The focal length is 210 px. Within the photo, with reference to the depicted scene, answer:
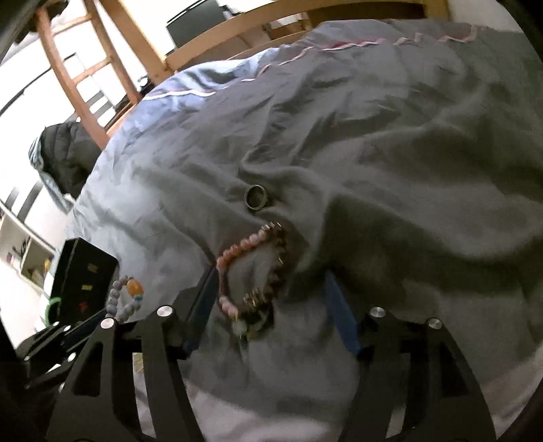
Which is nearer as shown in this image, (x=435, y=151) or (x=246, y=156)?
(x=435, y=151)

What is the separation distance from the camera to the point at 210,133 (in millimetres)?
246

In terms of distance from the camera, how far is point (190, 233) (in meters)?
0.181

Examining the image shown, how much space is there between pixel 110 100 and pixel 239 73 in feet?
8.569

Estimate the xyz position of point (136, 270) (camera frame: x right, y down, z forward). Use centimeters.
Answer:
(-15.1, 5.7, 19.4)

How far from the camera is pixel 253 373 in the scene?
102 mm

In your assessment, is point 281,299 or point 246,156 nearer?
point 281,299

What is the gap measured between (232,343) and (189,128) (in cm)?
35.1

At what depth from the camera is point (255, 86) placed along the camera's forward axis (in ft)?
1.007

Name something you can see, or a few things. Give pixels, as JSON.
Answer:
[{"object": "dark metal ring", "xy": [255, 198]}]

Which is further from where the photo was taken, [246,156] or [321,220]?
[246,156]

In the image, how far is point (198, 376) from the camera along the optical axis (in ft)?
0.365

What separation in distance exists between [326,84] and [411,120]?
4.93 inches

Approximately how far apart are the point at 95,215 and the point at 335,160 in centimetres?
42.1

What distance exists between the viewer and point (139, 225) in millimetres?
214

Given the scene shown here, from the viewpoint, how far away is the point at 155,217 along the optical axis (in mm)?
209

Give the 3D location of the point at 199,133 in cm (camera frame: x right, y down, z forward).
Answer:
(-10.0, -11.9, 26.0)

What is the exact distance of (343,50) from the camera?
25.6 cm
